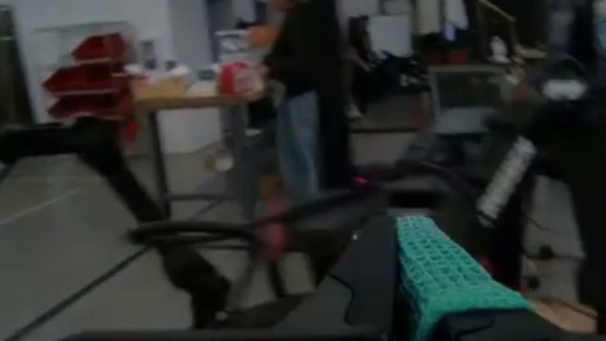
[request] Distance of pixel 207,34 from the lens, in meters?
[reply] Around 6.00 metres.
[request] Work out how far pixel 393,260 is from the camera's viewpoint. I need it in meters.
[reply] Around 0.08 metres.
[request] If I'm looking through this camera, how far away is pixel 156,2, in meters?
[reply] Around 5.61 metres.
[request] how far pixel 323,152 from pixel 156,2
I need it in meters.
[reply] Around 5.61 metres.
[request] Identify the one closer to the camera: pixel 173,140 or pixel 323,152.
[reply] Pixel 323,152.
